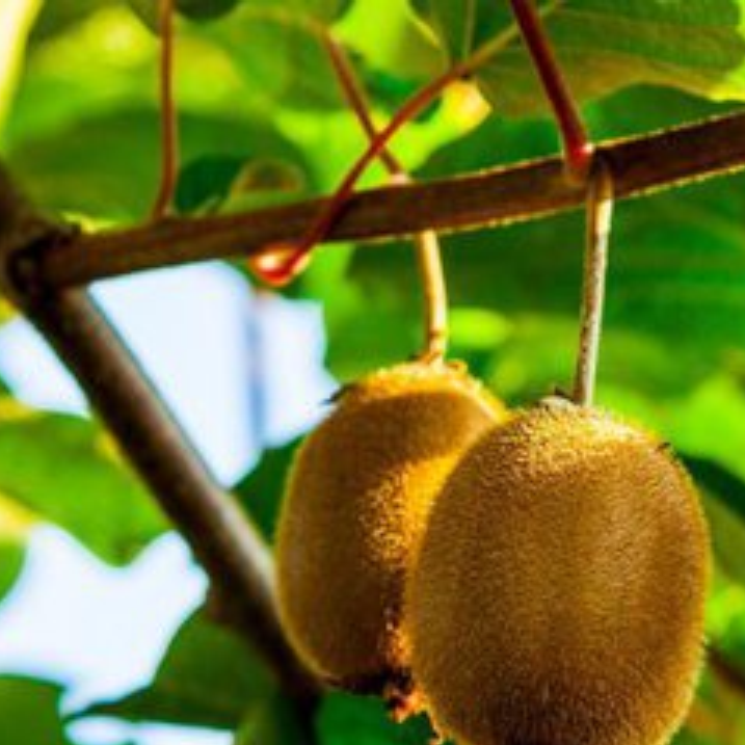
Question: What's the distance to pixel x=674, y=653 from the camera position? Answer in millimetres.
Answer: Maybe 594 mm.

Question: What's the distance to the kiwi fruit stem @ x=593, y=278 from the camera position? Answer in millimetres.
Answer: Maybe 593 mm.

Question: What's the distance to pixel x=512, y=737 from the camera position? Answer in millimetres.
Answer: Maybe 587 mm.

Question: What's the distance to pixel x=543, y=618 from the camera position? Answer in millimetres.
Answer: Maybe 583 mm.

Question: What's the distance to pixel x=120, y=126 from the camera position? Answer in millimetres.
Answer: Maybe 965 mm.

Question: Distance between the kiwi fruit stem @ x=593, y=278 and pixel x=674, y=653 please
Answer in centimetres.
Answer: My estimate is 6.3 cm.

